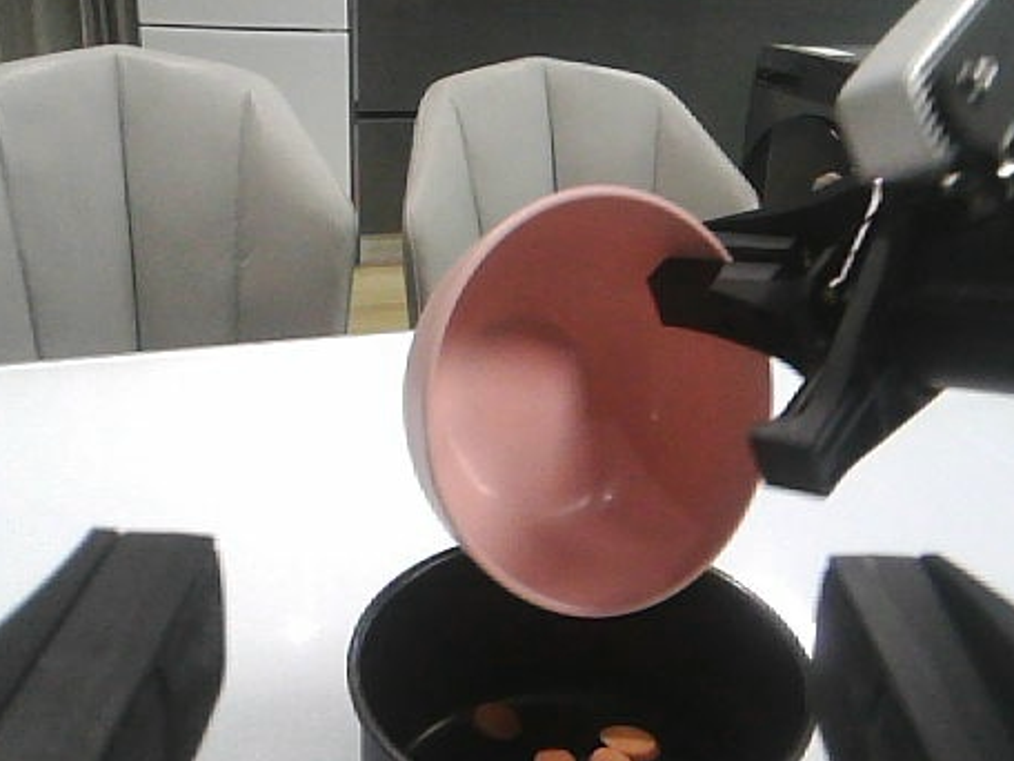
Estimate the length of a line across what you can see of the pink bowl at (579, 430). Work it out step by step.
True size ~ 12.9 cm
Edges: (514, 214), (661, 598)
Apparent size = sqrt((661 - 514)**2 + (598 - 214)**2) = 411 px
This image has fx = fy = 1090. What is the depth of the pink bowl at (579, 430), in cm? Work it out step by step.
Depth = focal length * true size / apparent size = 1090 * 12.9 / 411 = 34.2 cm
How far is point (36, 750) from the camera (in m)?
0.077
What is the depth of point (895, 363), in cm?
29.5
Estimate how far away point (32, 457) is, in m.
0.698
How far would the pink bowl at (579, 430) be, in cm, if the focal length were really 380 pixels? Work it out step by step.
Depth = focal length * true size / apparent size = 380 * 12.9 / 411 = 11.9 cm
